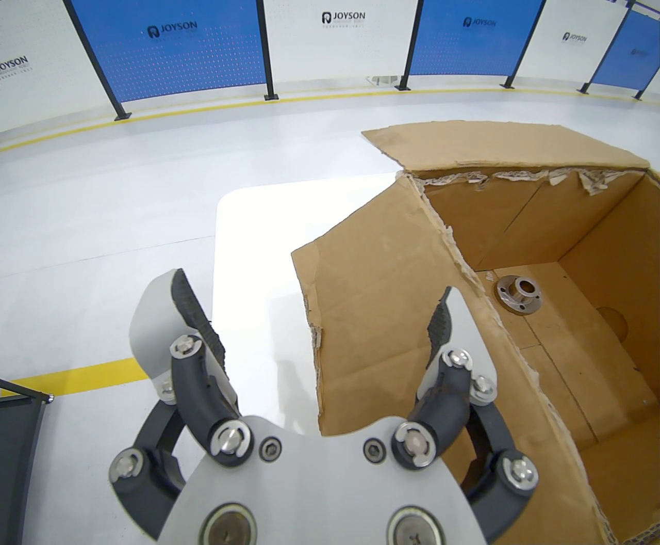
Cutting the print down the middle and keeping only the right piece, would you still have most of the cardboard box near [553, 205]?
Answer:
yes
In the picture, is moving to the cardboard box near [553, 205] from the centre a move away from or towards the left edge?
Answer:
away from
